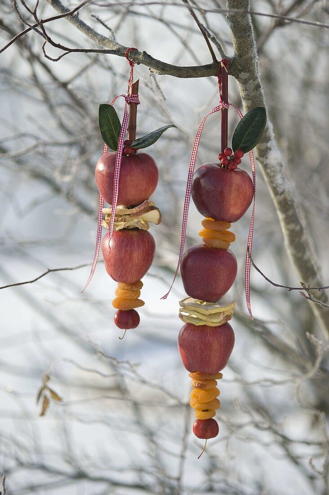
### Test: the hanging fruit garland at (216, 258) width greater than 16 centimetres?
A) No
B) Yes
A)

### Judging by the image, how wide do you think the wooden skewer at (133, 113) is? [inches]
0.4 inches

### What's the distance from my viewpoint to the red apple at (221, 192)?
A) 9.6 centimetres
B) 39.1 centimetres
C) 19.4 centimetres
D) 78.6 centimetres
D)

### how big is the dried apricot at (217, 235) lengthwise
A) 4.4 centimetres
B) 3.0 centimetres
A)

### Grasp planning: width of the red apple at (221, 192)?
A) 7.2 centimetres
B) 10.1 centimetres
A)

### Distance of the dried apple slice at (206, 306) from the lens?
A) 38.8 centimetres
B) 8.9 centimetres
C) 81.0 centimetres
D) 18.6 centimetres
C)

